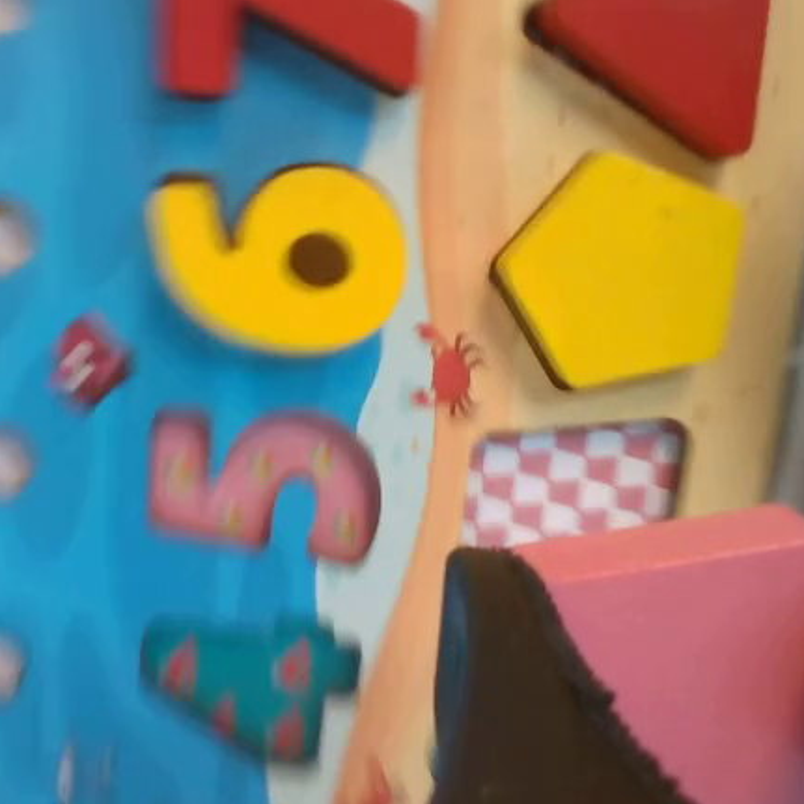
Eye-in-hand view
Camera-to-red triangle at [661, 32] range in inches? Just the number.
6.3
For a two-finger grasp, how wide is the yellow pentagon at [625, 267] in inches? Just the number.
1.4
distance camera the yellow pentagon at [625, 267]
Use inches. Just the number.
6.7
